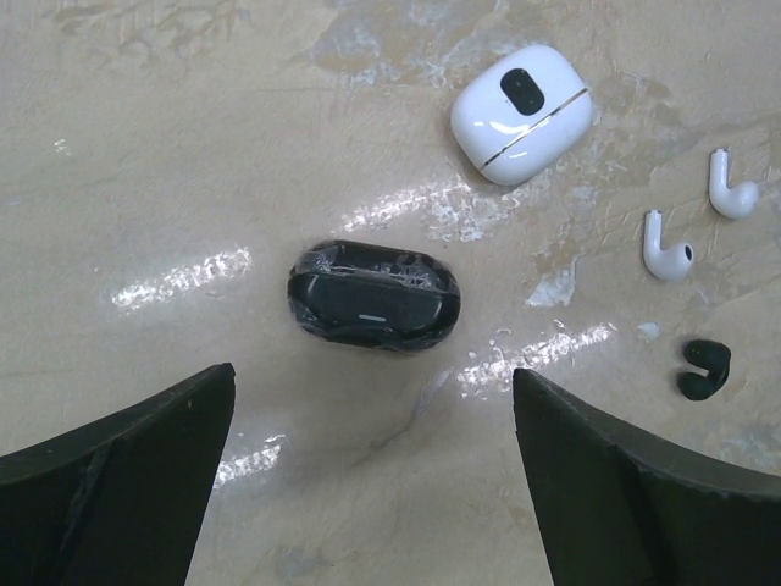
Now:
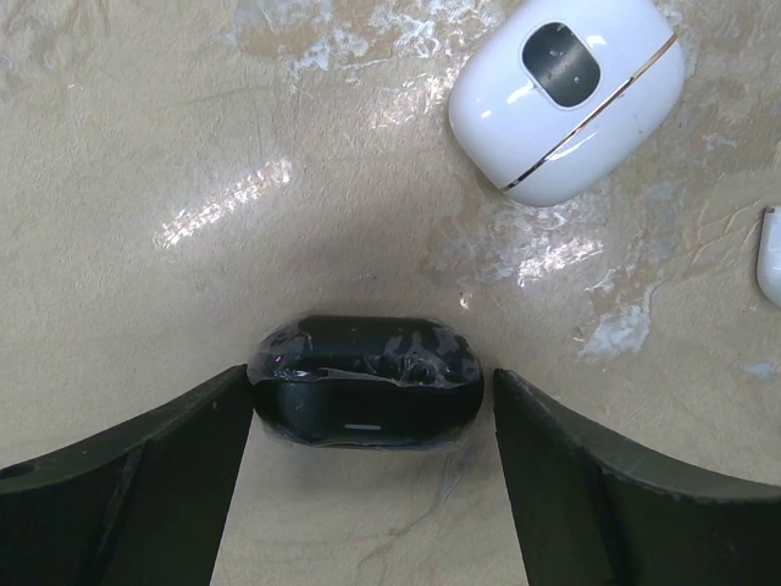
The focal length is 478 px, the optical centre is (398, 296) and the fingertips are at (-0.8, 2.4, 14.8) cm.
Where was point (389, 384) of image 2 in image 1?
[397, 283]
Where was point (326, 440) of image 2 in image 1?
[342, 327]
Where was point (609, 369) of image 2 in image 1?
[547, 316]
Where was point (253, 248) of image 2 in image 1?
[300, 195]
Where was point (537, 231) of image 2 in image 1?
[500, 208]
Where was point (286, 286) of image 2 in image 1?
[319, 226]
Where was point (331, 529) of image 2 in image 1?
[322, 438]
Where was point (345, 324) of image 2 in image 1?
[367, 245]
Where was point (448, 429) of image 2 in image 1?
[433, 329]
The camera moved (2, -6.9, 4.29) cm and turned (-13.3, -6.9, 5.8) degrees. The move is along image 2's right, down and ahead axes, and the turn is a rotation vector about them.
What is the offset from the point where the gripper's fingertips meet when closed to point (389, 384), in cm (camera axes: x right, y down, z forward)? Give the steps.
In image 1: (397, 283)
Lens distortion: small
Without the rotation = (397, 283) rotated by (13.3, 6.9, -5.8) degrees = (449, 166)
Parallax in y = 166 − 384 = -218 px
Pixels from centre = 166 − 296 = -130 px
Depth = (focal length × move down − pixels from centre × move ahead) ÷ parallax = (478 × (-6.9) − (-130) × 4.29) ÷ (-218) = (-3298.2 − (-557.7)) ÷ (-218) = -2740.5 ÷ (-218) = 12.6 cm
Right of the camera = (x − centre x) × depth ÷ focal length = (389 − 398) × 12.6 ÷ 478 = -0.2 cm
Down from the camera = (y − centre y) × depth ÷ focal length = (384 − 296) × 12.6 ÷ 478 = 2.3 cm
Offset = (right, down, depth) − fingertips = (-0.2, 2.3, 12.6) − (-0.8, 2.4, 14.8) = (0.6, -0.1, -2.2) cm
Between the fingers? maybe
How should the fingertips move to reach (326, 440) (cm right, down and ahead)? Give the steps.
In image 1: (342, 327)
Lens distortion: small
Without the rotation = (342, 327) rotated by (13.3, 6.9, -5.8) degrees = (397, 218)
Parallax in y = 218 − 440 = -222 px
Pixels from centre = 218 − 296 = -78 px
Depth = (focal length × move down − pixels from centre × move ahead) ÷ parallax = (478 × (-6.9) − (-78) × 4.29) ÷ (-222) = (-3298.2 − (-334.62)) ÷ (-222) = -2963.58 ÷ (-222) = 13.3 cm
Right of the camera = (x − centre x) × depth ÷ focal length = (326 − 398) × 13.3 ÷ 478 = -2.0 cm
Down from the camera = (y − centre y) × depth ÷ focal length = (440 − 296) × 13.3 ÷ 478 = 4.0 cm
Offset = (right, down, depth) − fingertips = (-2.0, 4.0, 13.3) − (-0.8, 2.4, 14.8) = (-1.2, 1.6, -1.5) cm
Between the fingers? yes
